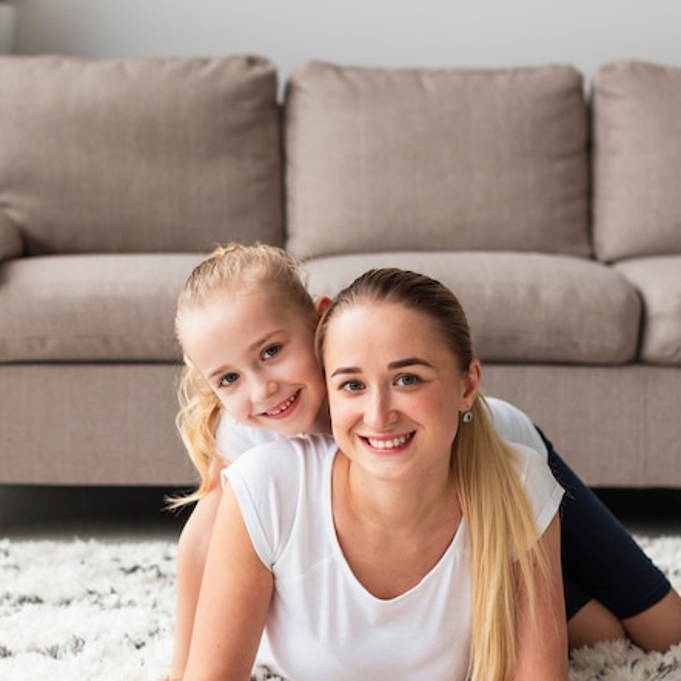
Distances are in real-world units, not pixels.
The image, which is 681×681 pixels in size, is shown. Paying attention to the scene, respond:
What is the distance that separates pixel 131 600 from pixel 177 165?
140cm

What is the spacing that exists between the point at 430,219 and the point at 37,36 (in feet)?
4.95

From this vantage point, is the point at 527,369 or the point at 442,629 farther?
the point at 527,369

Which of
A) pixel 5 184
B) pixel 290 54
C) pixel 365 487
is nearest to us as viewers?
pixel 365 487

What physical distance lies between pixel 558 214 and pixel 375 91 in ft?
1.85

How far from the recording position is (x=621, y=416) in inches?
103

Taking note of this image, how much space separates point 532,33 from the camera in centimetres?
396

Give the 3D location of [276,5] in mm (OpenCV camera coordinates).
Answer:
(-193, -1012, 3945)

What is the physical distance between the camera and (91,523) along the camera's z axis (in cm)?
286

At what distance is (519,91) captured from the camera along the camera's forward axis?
3.33m

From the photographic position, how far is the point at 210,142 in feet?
10.7

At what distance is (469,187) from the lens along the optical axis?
3235mm

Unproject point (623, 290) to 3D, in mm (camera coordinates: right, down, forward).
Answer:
(585, -104, 2666)

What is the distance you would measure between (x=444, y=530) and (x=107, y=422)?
1257 millimetres

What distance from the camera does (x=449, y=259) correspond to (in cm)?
277

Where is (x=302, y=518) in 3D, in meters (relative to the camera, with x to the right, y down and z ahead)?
(-0.04, 0.21, 1.52)

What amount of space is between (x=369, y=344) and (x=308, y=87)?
2.07 metres

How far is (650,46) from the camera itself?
3.98 m

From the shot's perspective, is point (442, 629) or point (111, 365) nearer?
point (442, 629)

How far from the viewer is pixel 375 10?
3.95 m

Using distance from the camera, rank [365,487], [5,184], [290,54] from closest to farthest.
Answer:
[365,487], [5,184], [290,54]

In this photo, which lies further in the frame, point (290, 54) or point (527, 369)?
point (290, 54)

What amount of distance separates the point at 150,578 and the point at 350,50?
2.15 metres
